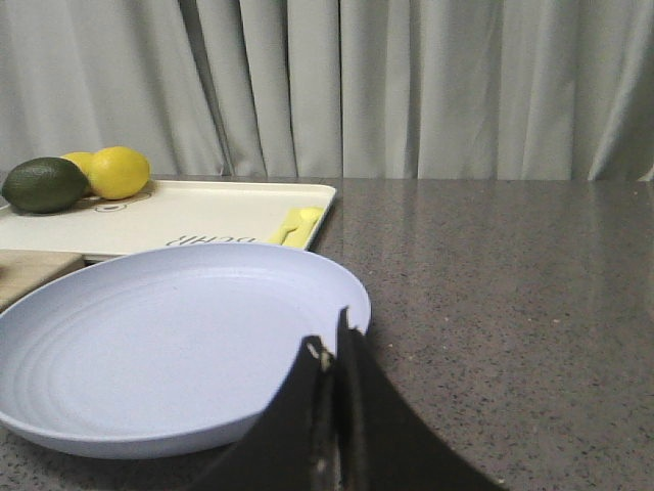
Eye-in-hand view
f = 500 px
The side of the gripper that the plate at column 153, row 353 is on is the left.
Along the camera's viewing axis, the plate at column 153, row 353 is thirty-two centimetres out.
